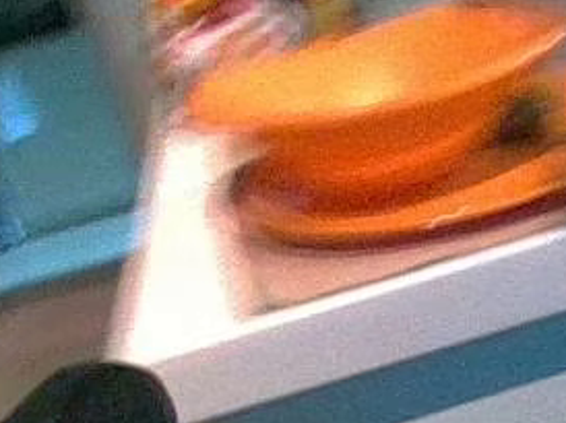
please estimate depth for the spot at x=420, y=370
around 36 cm
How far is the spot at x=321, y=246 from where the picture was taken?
around 37 cm
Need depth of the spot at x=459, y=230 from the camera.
around 35 cm
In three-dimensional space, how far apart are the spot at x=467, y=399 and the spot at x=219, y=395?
around 11 cm
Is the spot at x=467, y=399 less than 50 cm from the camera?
yes
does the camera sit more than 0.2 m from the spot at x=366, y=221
yes
